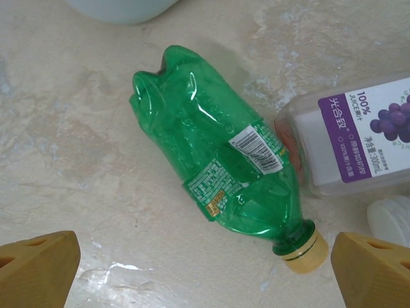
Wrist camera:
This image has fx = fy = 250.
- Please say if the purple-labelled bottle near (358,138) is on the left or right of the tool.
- Right.
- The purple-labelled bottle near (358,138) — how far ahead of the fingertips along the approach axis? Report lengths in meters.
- About 0.067 m.
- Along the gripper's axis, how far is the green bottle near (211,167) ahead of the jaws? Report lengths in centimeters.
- About 6.5 cm.
